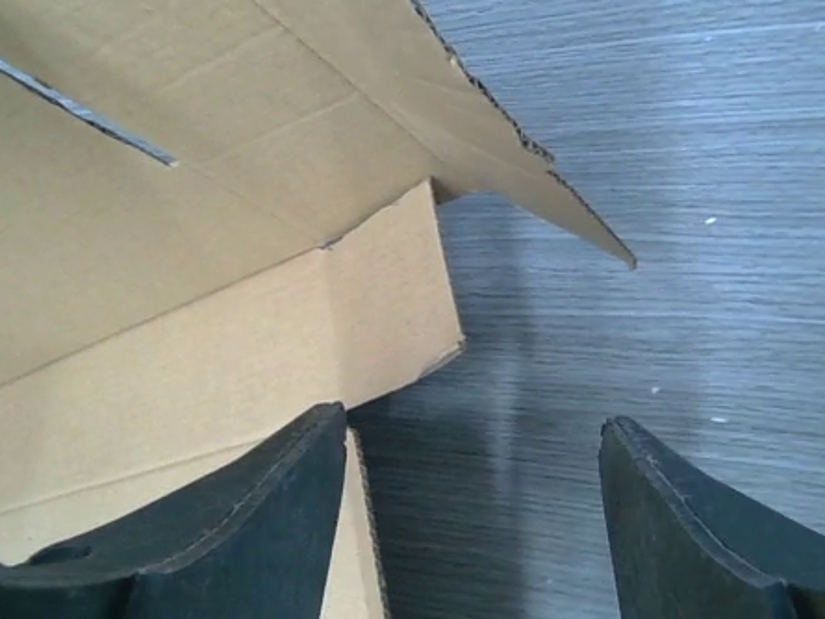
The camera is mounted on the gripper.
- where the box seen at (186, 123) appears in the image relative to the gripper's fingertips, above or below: Above
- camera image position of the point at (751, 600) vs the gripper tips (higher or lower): Lower
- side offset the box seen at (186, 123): Left: 3in
